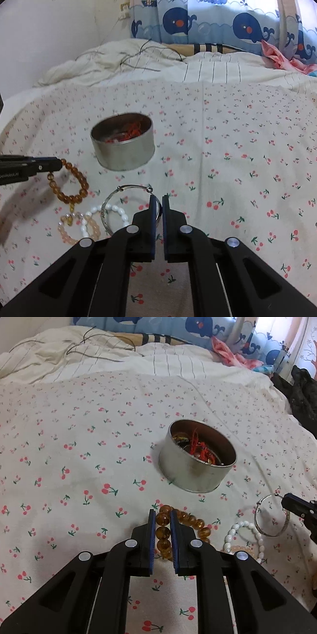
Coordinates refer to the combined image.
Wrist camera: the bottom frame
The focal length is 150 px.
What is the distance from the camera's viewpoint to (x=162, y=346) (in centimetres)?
60.5

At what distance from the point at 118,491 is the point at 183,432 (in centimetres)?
12.7

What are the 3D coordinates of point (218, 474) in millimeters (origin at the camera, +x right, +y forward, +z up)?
(68, 162, 2)

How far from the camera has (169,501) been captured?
0.17m

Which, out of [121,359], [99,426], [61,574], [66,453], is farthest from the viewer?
[121,359]

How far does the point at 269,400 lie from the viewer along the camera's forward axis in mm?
511

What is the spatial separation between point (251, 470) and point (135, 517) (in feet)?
0.66

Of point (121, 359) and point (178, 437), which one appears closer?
point (178, 437)

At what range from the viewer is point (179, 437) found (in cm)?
21.8

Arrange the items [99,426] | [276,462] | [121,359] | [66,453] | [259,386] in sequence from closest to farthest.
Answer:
[66,453] < [99,426] < [276,462] < [121,359] < [259,386]

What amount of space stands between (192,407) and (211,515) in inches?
9.99

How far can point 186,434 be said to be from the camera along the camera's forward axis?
0.22 metres

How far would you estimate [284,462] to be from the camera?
10.22 inches

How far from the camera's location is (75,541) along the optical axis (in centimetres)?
12.6

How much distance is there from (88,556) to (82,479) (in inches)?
4.60

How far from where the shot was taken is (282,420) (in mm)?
421

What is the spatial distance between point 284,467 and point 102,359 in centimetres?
67.8

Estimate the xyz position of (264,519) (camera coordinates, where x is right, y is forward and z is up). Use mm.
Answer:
(156, 175, -64)

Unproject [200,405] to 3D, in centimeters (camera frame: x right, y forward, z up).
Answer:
(10.0, 32.3, 16.6)

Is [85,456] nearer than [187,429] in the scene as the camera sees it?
Yes

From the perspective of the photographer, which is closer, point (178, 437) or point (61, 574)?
point (61, 574)

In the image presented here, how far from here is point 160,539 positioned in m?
0.11

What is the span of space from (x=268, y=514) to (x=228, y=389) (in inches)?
17.31
